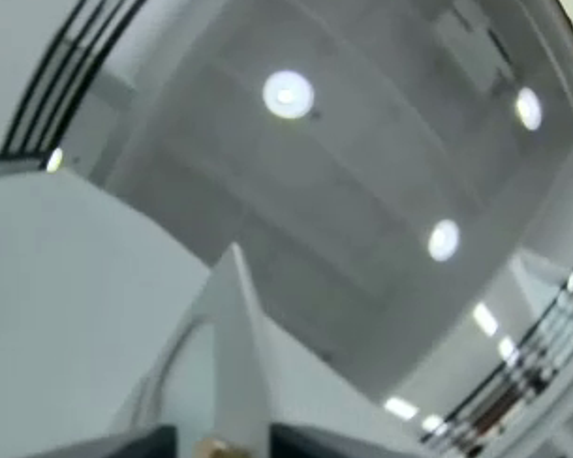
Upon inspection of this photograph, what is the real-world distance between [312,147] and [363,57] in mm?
1466

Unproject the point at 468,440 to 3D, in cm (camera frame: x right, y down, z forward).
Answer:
(311.4, 312.9, 350.8)

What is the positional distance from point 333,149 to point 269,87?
1226 millimetres

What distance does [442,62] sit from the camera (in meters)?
4.09

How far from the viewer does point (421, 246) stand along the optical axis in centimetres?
479.7

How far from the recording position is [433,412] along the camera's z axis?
17.869ft

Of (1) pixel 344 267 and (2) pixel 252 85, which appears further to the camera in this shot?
(1) pixel 344 267

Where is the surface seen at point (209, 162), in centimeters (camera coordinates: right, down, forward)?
(-105.0, -96.5, 391.7)

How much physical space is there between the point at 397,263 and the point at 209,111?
12.410 feet

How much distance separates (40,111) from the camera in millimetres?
1336

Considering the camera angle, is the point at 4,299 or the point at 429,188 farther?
the point at 429,188

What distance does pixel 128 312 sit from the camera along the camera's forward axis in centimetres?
90.6

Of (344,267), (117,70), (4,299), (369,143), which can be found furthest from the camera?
(344,267)

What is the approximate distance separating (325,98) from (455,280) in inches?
150.81

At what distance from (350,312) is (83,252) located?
476.3cm

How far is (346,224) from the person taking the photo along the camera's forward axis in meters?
4.56

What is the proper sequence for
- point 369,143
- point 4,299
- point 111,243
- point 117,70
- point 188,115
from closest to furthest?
1. point 4,299
2. point 111,243
3. point 117,70
4. point 188,115
5. point 369,143

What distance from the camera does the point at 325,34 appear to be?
3678 mm

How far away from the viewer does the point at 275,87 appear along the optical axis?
139.72 inches

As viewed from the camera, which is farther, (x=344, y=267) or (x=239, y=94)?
(x=344, y=267)

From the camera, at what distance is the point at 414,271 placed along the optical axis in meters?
4.89

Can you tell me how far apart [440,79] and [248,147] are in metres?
3.11

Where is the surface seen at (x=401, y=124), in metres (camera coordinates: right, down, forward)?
(1.701, -1.555, 4.205)
